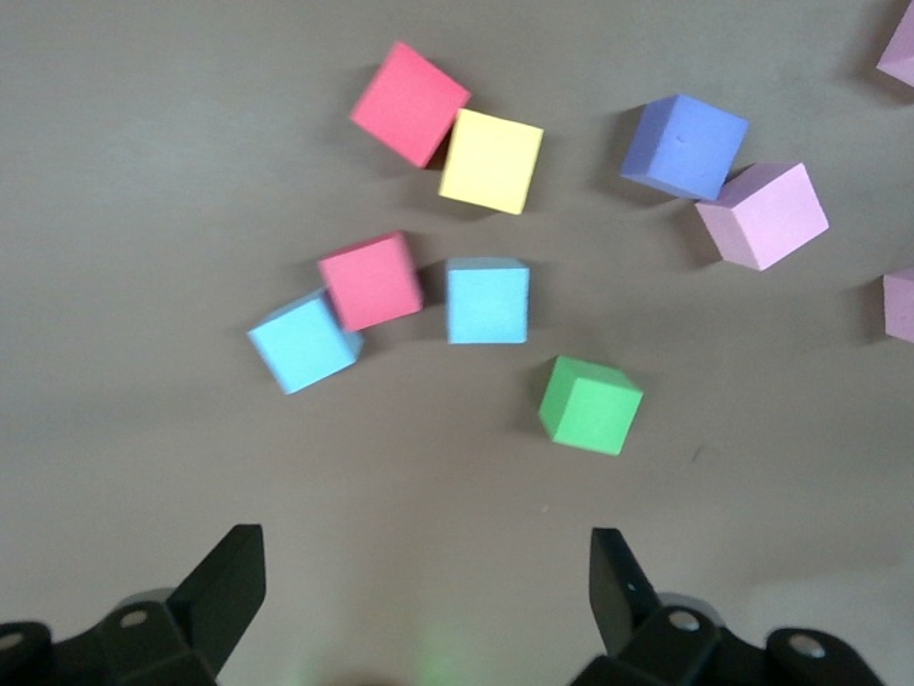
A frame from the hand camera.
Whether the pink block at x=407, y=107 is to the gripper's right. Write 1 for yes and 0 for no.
0
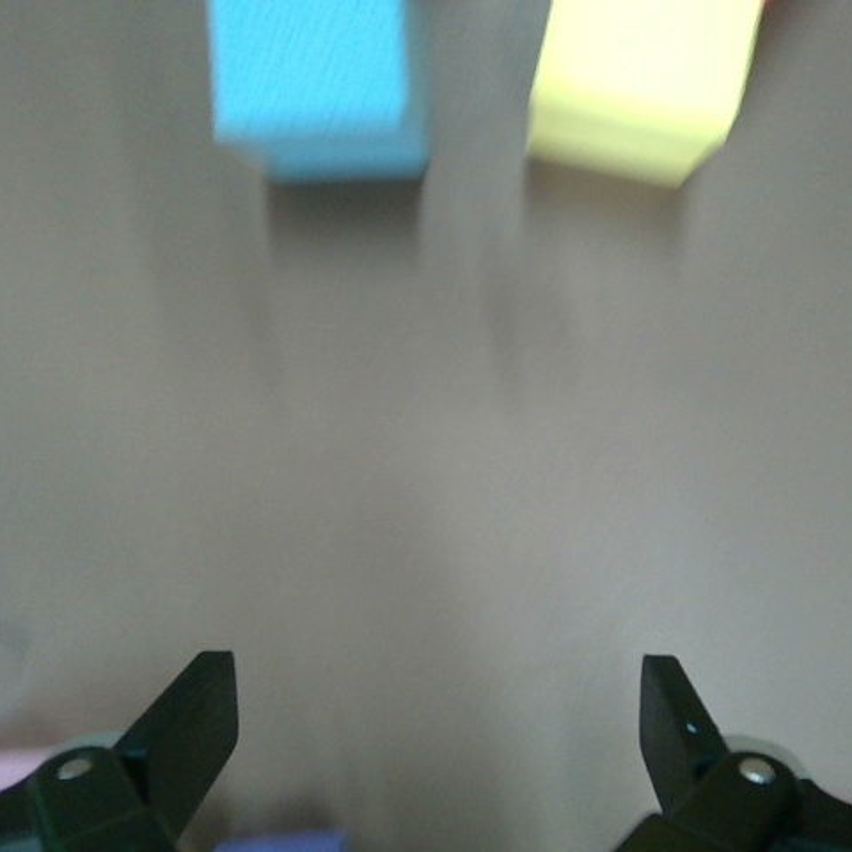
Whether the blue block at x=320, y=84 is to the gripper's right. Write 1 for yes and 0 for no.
0
